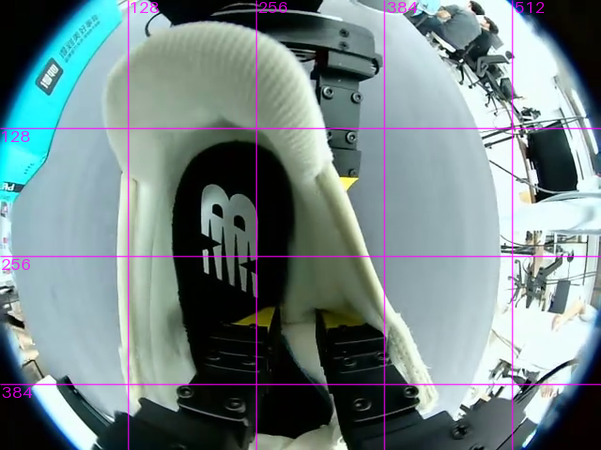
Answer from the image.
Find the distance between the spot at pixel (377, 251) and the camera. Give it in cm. 15.0
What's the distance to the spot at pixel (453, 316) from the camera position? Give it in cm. 17.1
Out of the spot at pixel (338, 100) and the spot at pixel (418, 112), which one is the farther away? spot at pixel (418, 112)
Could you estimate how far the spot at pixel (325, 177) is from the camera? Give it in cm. 7.0
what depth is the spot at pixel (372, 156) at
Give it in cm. 15.2
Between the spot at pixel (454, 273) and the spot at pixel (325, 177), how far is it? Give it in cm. 20.5
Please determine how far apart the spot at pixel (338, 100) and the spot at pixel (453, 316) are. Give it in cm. 25.6
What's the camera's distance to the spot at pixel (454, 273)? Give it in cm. 17.0
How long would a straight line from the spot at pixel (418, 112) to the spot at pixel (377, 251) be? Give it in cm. 17.1
